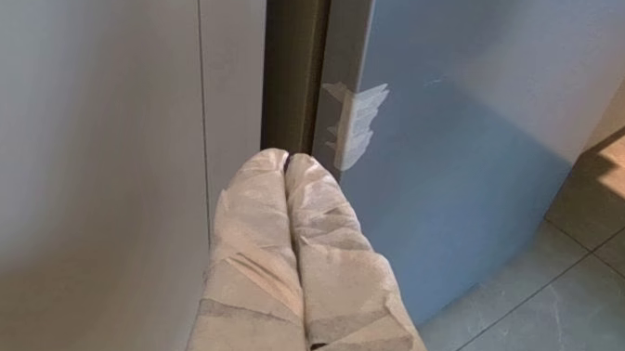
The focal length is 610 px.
[request] From the viewpoint of this shot, is the surface at (558, 234) under 630 millimetres away? Return a boolean.
[reply] False
[request] Which one is closer to the lens, the surface at (395, 92) or the surface at (192, 266), in this image?
[reply] The surface at (395, 92)
[request] Camera distance of the surface at (15, 321)? Say it as you would aloud.
[reply] Five hundred one millimetres
[request] What distance is there between the surface at (168, 159) and the surface at (558, 234)? Say it as you would aloud.
[reply] One thousand thirty-five millimetres
[request] Guess how far the surface at (168, 159) is from the lens. Say it as you would aloud.
[reply] Five hundred twenty-two millimetres
